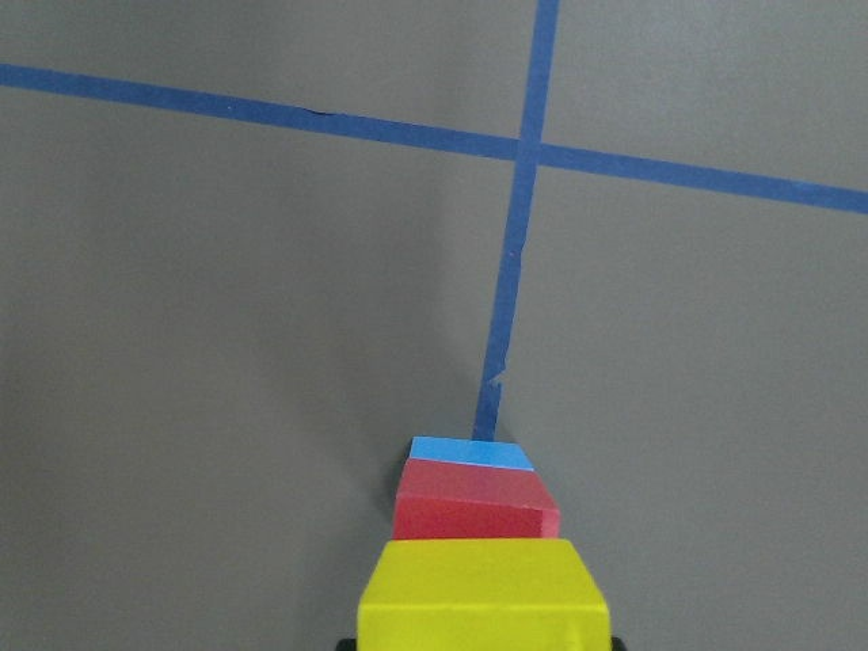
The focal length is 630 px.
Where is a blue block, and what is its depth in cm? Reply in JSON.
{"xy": [453, 450], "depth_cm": 26.0}
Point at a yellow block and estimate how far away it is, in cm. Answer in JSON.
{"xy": [471, 593], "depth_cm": 14.8}
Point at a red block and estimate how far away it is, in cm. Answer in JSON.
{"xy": [448, 501], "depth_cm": 19.3}
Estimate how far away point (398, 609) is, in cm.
14.3
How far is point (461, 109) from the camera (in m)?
0.283
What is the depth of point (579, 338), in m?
0.286
